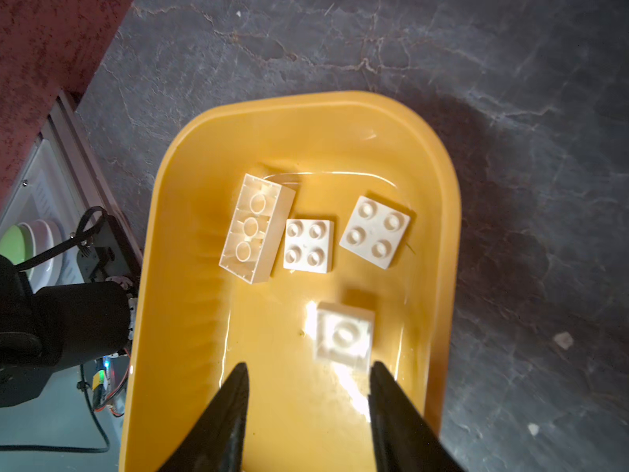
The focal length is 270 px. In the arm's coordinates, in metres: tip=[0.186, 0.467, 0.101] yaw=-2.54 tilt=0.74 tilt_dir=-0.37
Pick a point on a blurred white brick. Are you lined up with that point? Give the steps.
Blurred white brick: pixel (344, 334)
Where the gripper would land, going straight down: (352, 337)
Gap right in the image: about -0.005 m
Gap up in the image: about 0.001 m
Image right, in the arm's axes = (cos(yaw), sin(yaw)) = (cos(-2.54), sin(-2.54)) = (-0.824, -0.566)
Image up, in the arm's axes = (-sin(yaw), cos(yaw)) = (0.566, -0.824)
Move = gap right * image right + gap up * image up = -0.005 * (-0.824, -0.566) + 0.001 * (0.566, -0.824) = (0.005, 0.002) m
New position = tip + move = (0.186, 0.467) + (0.005, 0.002) = (0.191, 0.469) m
Length of the move = sqrt(0.005^2 + 0.002^2) = 0.005 m
Lined up (within 0.02 m)? 0.005 < 0.02, so yes
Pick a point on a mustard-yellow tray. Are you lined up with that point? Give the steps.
Mustard-yellow tray: pixel (300, 122)
Where the gripper would land, going straight down: (352, 337)
Gap right in the image: about -0.013 m
Gap up in the image: about 0.105 m
Image right, in the arm's axes = (cos(yaw), sin(yaw)) = (cos(-2.54), sin(-2.54)) = (-0.824, -0.566)
Image up, in the arm's axes = (-sin(yaw), cos(yaw)) = (0.566, -0.824)
Move = gap right * image right + gap up * image up = -0.013 * (-0.824, -0.566) + 0.105 * (0.566, -0.824) = (0.070, -0.079) m
New position = tip + move = (0.186, 0.467) + (0.070, -0.079) = (0.256, 0.388) m
Length of the move = sqrt(0.070^2 + (-0.079)^2) = 0.106 m
Lined up (within 0.02 m)? 0.106 >= 0.02, so no
